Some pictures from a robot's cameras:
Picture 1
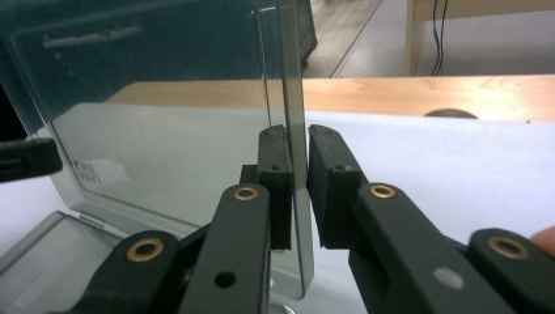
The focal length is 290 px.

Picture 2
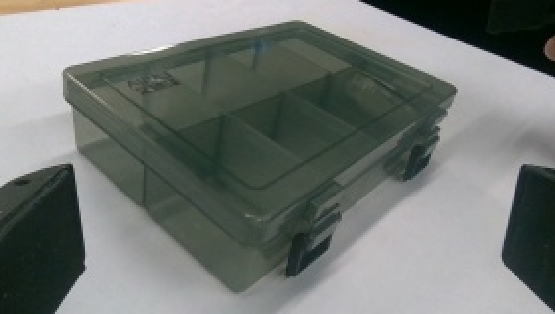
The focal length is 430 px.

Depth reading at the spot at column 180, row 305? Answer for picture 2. 16.6 cm.
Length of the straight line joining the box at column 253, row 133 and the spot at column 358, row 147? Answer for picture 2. 4.9 cm.
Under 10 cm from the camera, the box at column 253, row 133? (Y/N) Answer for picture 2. N.
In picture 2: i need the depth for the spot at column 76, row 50 32.1 cm.
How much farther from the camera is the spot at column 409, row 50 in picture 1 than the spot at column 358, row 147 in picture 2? 115.3 cm.
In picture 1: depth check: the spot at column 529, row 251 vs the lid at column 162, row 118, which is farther The lid at column 162, row 118.
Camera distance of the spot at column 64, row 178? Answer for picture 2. 8.1 cm.
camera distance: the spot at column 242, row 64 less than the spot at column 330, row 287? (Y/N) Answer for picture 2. N.
